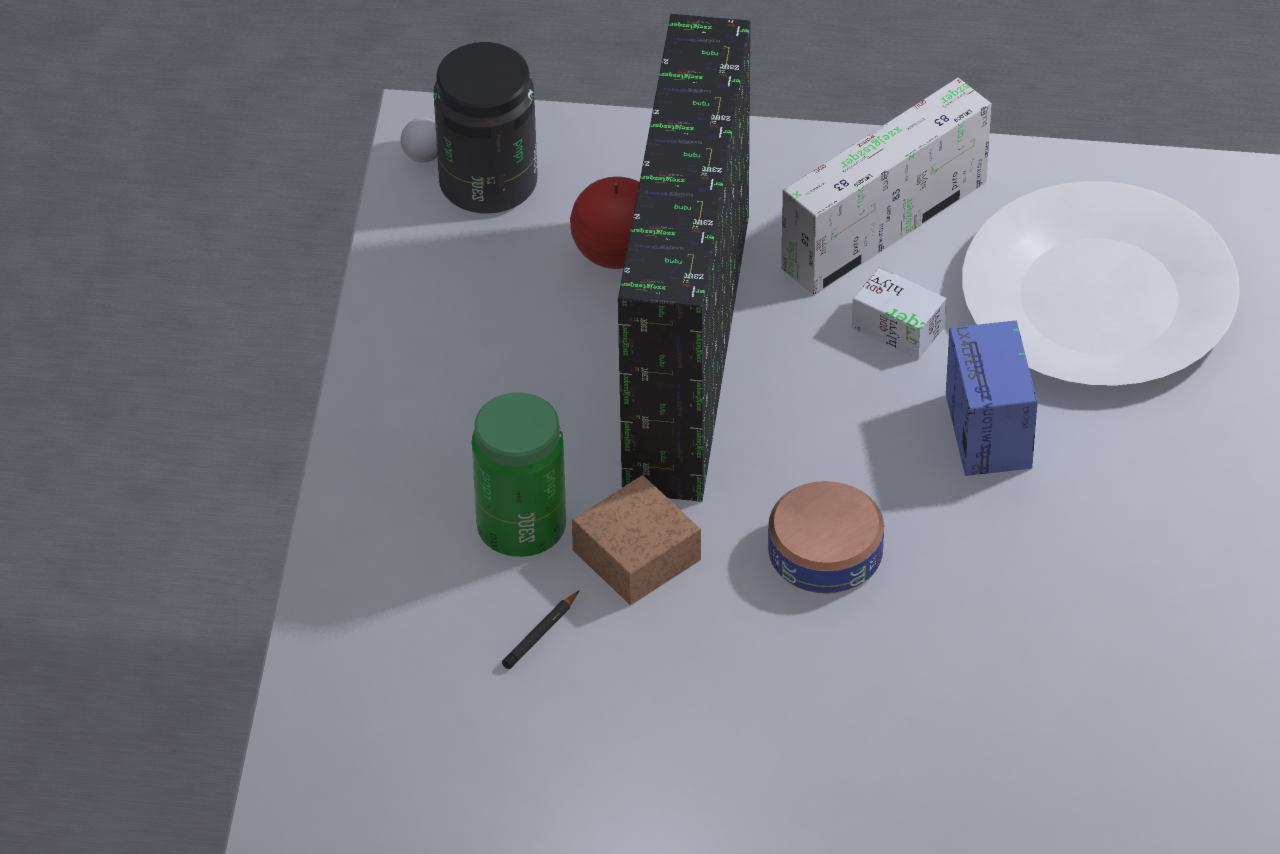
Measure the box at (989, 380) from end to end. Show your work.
Physical size ≈ 11.1 cm
Opposite edges: (983, 324), (1000, 471)
Apparent size = √((1000 - 983)² + (471 - 324)²) = 148 px
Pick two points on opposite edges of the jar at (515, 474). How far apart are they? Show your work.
Physical size ≈ 6.5 cm
Opposite edges: (474, 476), (564, 472)
Apparent size = √((564 - 474)² + (476 - 472)²) = 90 px
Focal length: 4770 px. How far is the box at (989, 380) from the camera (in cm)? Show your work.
Distance from the camera = focal length · physical size / apparent size = 4770 · 11.1 / 148 = 357.8 cm
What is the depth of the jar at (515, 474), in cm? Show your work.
Distance from the camera = focal length · physical size / apparent size = 4770 · 6.5 / 90 = 344.5 cm
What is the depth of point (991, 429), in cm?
353.7
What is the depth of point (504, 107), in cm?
366.9
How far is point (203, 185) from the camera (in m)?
4.672
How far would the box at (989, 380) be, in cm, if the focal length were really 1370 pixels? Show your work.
Distance from the camera = focal length · physical size / apparent size = 1370 · 11.1 / 148 = 102.8 cm
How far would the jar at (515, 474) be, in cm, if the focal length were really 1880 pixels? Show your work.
Distance from the camera = focal length · physical size / apparent size = 1880 · 6.5 / 90 = 135.8 cm
